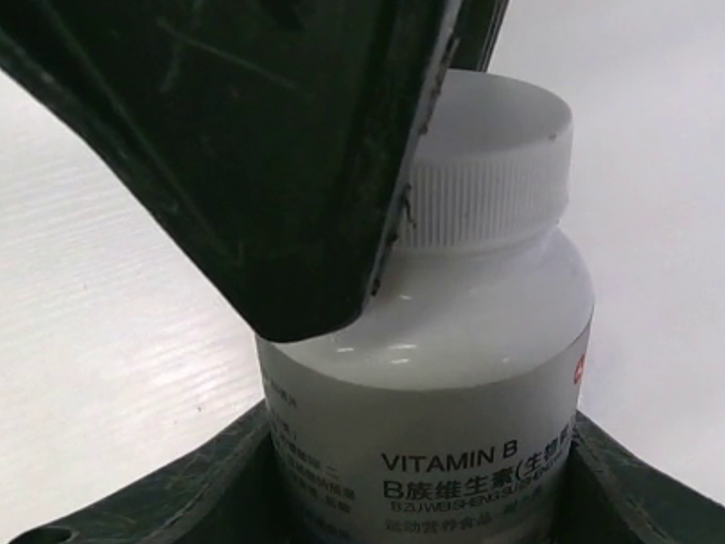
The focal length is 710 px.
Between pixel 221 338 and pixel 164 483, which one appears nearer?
pixel 164 483

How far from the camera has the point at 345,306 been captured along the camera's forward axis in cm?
7.3

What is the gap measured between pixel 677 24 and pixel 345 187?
14.24 inches

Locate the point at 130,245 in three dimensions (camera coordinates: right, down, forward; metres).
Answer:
(-0.106, -0.012, 0.338)

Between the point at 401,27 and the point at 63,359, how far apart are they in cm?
31.7

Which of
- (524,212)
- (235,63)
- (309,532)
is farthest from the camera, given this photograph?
(309,532)

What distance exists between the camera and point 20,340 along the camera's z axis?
1.091ft

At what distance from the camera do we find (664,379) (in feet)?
1.145

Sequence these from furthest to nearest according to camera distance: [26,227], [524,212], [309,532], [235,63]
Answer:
[26,227], [309,532], [524,212], [235,63]

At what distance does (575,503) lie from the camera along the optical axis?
0.106 metres

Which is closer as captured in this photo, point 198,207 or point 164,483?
point 198,207

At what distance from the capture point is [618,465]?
99 mm

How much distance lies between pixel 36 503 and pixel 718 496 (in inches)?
13.30

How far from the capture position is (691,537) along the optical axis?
71 millimetres

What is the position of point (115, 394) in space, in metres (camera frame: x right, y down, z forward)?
(-0.113, 0.057, 0.333)

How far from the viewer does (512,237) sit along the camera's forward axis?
8.2 cm

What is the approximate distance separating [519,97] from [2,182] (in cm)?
30.4

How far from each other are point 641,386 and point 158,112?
33.5 centimetres

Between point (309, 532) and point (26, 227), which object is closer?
point (309, 532)

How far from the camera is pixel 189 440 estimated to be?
1.094 feet

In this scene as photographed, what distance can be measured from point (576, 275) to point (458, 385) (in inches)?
0.99

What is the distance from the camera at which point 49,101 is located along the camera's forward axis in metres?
0.063

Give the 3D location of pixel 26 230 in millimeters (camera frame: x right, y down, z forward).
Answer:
(-151, -18, 335)
